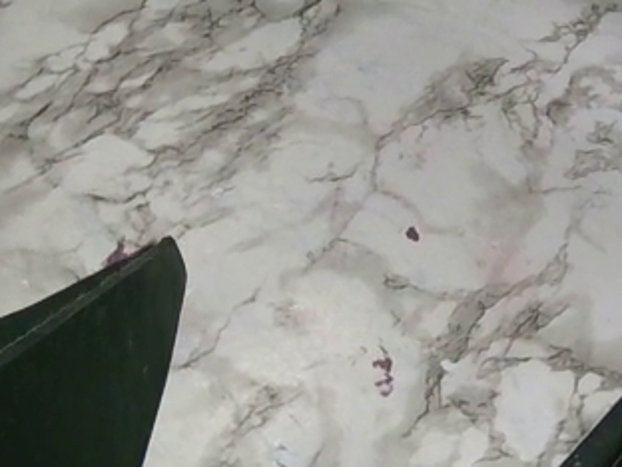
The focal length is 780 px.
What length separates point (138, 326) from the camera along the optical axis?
13.6cm

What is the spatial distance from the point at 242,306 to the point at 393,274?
0.268ft

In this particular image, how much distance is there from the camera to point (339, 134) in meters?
0.458

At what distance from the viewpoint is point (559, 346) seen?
41.6cm

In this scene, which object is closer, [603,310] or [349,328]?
[349,328]

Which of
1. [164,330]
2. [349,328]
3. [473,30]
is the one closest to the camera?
[164,330]

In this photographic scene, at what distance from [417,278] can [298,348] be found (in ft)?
0.253

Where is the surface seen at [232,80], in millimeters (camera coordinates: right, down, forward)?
(-45, -89, 461)

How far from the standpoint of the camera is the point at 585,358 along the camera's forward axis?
416 millimetres

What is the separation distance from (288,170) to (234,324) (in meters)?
0.095

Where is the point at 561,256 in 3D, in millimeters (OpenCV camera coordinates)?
(147, 14, 448)

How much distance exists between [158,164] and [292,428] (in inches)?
5.99

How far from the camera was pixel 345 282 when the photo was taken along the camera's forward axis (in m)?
0.409

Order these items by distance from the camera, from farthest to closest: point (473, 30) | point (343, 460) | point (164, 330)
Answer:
1. point (473, 30)
2. point (343, 460)
3. point (164, 330)

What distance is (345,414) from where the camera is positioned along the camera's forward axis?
0.374 meters

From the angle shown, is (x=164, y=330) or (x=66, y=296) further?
(x=164, y=330)

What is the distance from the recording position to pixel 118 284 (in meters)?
0.129

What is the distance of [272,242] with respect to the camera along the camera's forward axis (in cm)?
41.2

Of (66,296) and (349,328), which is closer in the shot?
(66,296)

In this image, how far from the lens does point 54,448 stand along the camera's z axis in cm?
11.1

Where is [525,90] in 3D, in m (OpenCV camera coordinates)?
(0.145, -0.097, 0.513)

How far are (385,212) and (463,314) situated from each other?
7.1cm
